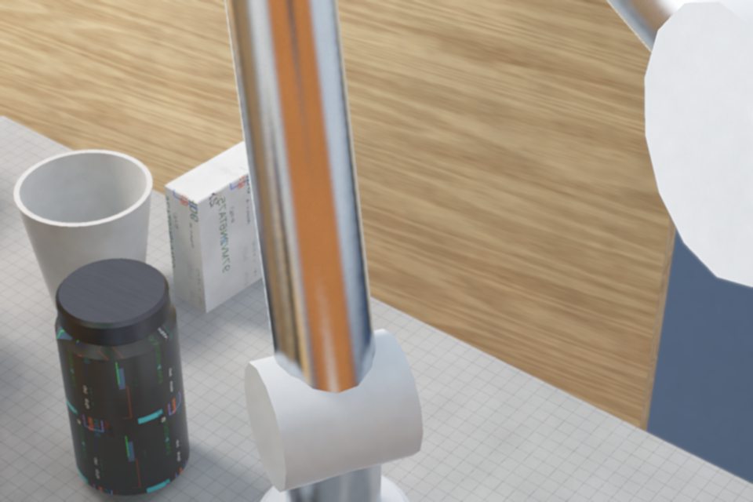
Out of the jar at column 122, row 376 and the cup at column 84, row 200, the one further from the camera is the cup.
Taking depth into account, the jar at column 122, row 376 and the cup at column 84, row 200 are 22.5 centimeters apart.
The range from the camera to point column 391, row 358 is 69.5 centimeters.
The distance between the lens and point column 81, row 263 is 89.5 centimeters.
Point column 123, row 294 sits 75.8 centimeters from the camera.
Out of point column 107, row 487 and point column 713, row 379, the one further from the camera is point column 713, row 379.
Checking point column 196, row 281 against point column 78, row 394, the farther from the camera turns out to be point column 196, row 281.
